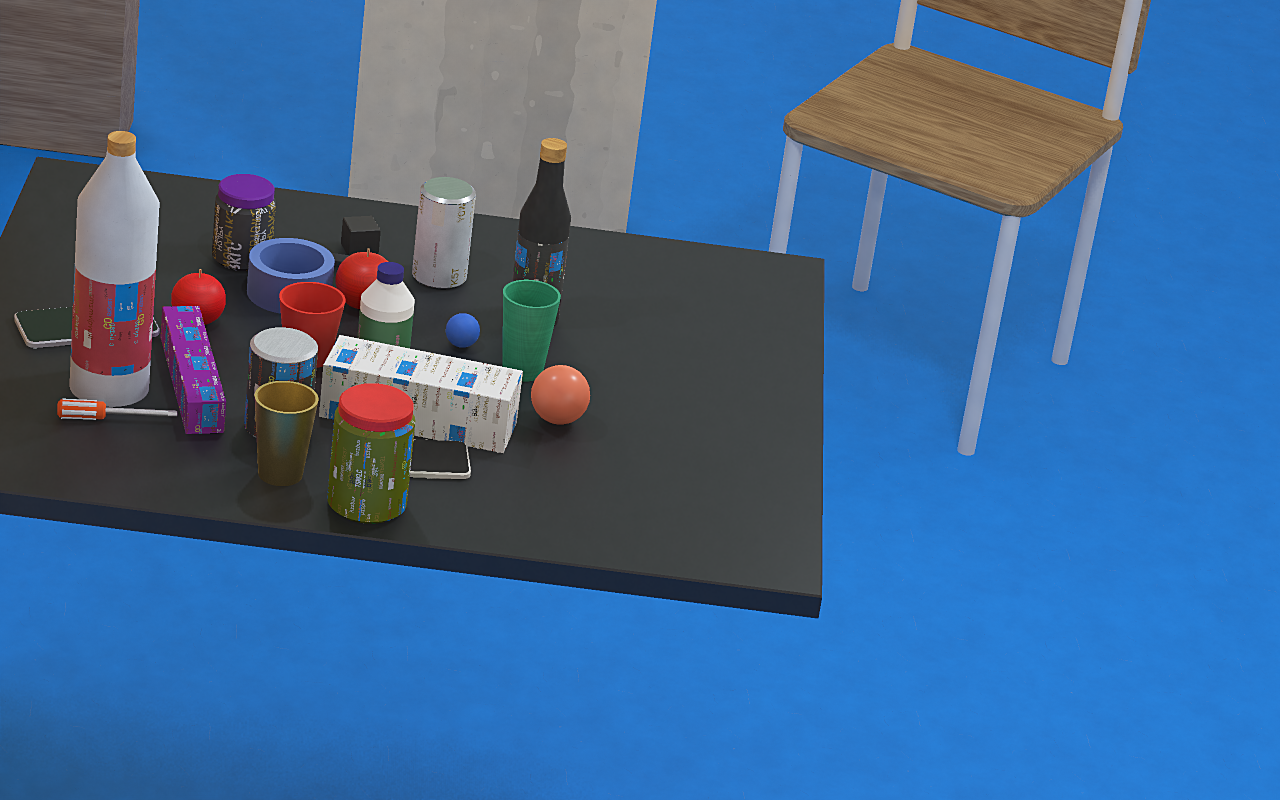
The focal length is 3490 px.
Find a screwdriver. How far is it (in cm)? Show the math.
Location: (100, 410)
Edge pixels: (57, 408), (176, 414)
Size in pixels = √((176 − 57)² + (414 − 408)²) = 119 px
Real size ≈ 12.9 cm
Depth = focal length × real size / size in pixels = 3490 × 12.9 / 119 = 378.3 cm
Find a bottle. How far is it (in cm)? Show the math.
Location: (387, 308)
Edge pixels: (383, 343), (391, 262)
Size in pixels = √((391 − 383)² + (343 − 262)²) = 81 px
Real size ≈ 9.3 cm
Depth = focal length × real size / size in pixels = 3490 × 9.3 / 81 = 400.7 cm
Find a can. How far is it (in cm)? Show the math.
Location: (443, 233)
Edge pixels: (437, 289), (449, 177)
Size in pixels = √((449 − 437)² + (289 − 177)²) = 113 px
Real size ≈ 13.5 cm
Depth = focal length × real size / size in pixels = 3490 × 13.5 / 113 = 416.9 cm
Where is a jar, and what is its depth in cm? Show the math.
Location: (242, 218)
Edge pixels: (240, 270), (247, 174)
Size in pixels = √((247 − 240)² + (270 − 174)²) = 96 px
Real size ≈ 11.5 cm
Depth = focal length × real size / size in pixels = 3490 × 11.5 / 96 = 418.1 cm
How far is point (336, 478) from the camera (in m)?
3.704
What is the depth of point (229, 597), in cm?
499.9
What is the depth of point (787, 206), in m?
5.579
